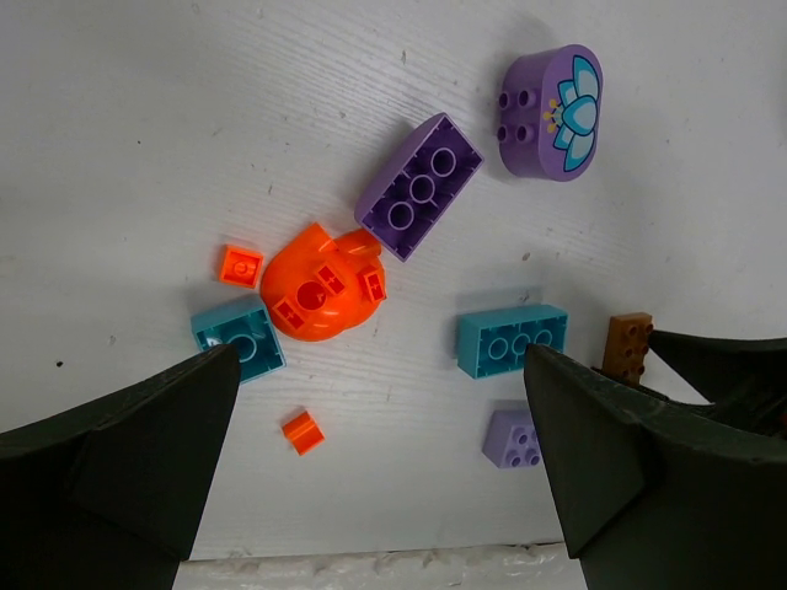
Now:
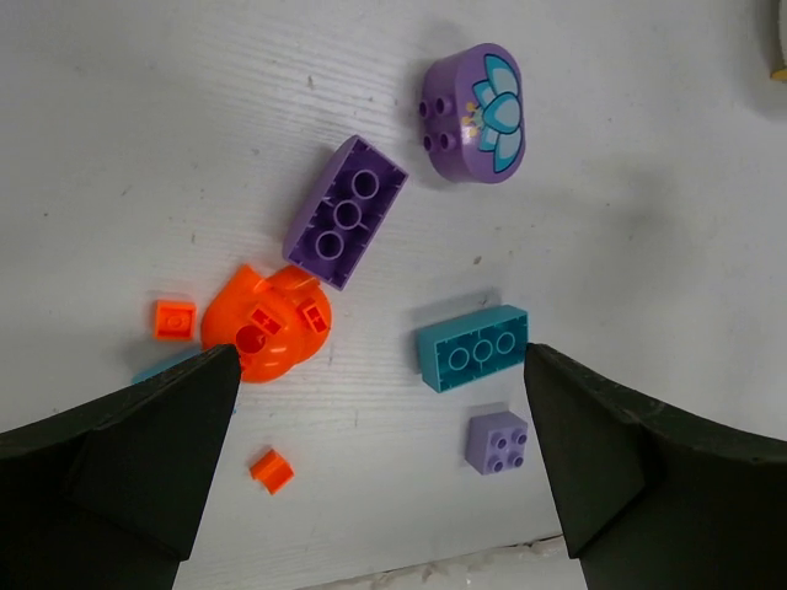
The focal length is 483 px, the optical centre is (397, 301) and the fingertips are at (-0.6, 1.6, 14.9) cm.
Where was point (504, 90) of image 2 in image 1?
[586, 93]
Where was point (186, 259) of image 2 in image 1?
[260, 209]
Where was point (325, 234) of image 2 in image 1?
[398, 204]
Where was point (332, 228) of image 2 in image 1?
[405, 199]
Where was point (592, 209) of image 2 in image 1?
[637, 225]
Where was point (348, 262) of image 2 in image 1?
[414, 235]
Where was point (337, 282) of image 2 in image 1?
[401, 253]
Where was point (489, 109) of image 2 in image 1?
[569, 109]
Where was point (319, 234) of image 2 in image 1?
[392, 203]
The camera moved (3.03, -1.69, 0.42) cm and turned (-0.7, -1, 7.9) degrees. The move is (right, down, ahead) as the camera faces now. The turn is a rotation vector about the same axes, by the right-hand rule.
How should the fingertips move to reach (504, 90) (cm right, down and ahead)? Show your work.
Match in image 1: (586, 93)
Lens distortion: small
Corrected for the turn = (586, 93) rotated by (0.7, 1, -7.9) degrees = (566, 60)
Shift in x = 566 - 504 = 62 px
Pixels from centre = 566 - 397 = 169 px
Depth = (focal length * move right - pixels from centre * move ahead) / shift = (483 * 3.03 - 169 * 0.42) / 62 = (1463.49 - 70.98) / 62 = 1392.51 / 62 = 22.5 cm
Right of the camera = (x - centre x) * depth / focal length = (504 - 397) * 22.5 / 483 = 5.0 cm
Down from the camera = (y - centre y) * depth / focal length = (90 - 301) * 22.5 / 483 = -9.8 cm
Offset = (right, down, depth) - fingertips = (5.0, -9.8, 22.5) - (-0.6, 1.6, 14.9) = (5.6, -11.4, 7.6) cm
Between the fingers? no
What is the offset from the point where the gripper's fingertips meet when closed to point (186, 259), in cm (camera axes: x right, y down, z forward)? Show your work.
Match in image 1: (260, 209)
Lens distortion: small
Corrected for the turn = (260, 209) rotated by (0.7, 1, -7.9) degrees = (257, 222)
Shift in x = 257 - 186 = 71 px
Pixels from centre = 257 - 397 = -140 px
Depth = (focal length * move right - pixels from centre * move ahead) / shift = (483 * 3.03 - (-140) * 0.42) / 71 = (1463.49 - (-58.8)) / 71 = 1522.29 / 71 = 21.4 cm
Right of the camera = (x - centre x) * depth / focal length = (186 - 397) * 21.4 / 483 = -9.3 cm
Down from the camera = (y - centre y) * depth / focal length = (259 - 301) * 21.4 / 483 = -1.9 cm
Offset = (right, down, depth) - fingertips = (-9.3, -1.9, 21.4) - (-0.6, 1.6, 14.9) = (-8.7, -3.5, 6.5) cm
Between the fingers? no
